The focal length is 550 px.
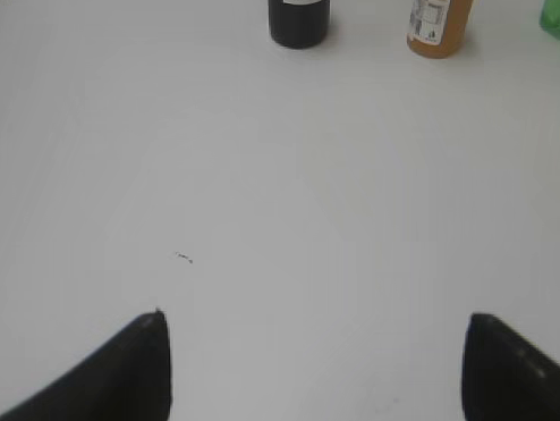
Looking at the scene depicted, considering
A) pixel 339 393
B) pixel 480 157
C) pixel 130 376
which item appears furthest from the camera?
pixel 480 157

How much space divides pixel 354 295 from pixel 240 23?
32.7cm

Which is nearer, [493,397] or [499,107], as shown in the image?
[493,397]

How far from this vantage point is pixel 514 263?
0.377 metres

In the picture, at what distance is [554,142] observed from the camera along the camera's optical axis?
0.456m

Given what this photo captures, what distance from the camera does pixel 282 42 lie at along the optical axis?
1.761 ft

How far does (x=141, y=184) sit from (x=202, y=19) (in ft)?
0.733

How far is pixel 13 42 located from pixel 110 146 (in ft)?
0.577

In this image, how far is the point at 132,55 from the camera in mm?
526

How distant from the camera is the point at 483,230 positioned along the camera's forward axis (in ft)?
1.298

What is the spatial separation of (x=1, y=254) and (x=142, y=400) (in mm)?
323

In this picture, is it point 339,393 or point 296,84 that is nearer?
point 339,393

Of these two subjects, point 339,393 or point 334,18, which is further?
point 334,18

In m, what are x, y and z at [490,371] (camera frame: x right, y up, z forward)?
(0.039, -0.030, 0.102)

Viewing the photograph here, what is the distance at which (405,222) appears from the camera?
1.315 feet

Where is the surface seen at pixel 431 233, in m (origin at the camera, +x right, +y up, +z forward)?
(0.109, -0.016, 0.395)

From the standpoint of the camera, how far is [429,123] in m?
0.471

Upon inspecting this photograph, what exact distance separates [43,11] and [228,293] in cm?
37.8

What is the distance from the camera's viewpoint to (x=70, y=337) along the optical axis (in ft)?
1.141

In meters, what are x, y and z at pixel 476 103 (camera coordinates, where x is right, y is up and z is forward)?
(0.174, 0.094, 0.487)

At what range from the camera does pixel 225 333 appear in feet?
1.140

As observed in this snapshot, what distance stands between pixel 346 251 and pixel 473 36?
0.992 ft

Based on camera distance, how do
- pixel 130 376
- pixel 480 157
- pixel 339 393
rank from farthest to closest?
pixel 480 157 > pixel 339 393 > pixel 130 376
